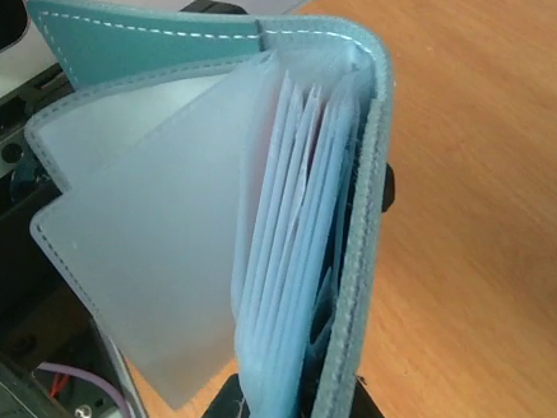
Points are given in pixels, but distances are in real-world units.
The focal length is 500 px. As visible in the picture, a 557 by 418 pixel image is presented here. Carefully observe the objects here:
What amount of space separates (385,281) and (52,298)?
328 mm

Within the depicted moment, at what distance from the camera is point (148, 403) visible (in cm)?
44.1

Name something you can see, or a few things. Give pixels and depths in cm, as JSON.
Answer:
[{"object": "light blue card holder", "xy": [203, 40], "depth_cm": 10.9}, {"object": "worktop", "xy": [547, 111], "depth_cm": 47.9}]

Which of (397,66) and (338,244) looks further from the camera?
(397,66)

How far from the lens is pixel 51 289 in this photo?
15.5 cm

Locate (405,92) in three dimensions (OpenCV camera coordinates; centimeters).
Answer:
(13.8, -12.6, 54.3)

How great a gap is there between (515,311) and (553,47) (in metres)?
0.297

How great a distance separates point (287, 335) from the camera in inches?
2.97

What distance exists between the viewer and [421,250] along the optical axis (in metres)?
0.442

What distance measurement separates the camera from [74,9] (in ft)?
0.395

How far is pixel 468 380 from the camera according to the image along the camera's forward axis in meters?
0.375

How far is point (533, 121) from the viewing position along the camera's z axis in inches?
18.79

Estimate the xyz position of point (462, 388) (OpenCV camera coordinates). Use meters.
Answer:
(0.140, 0.136, 0.373)

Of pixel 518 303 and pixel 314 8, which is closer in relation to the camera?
pixel 518 303

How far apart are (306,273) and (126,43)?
0.076m

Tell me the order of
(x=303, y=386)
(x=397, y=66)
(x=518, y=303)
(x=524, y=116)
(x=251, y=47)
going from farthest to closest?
(x=397, y=66)
(x=524, y=116)
(x=518, y=303)
(x=251, y=47)
(x=303, y=386)

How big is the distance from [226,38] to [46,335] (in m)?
0.111

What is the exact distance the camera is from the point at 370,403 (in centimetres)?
7.7
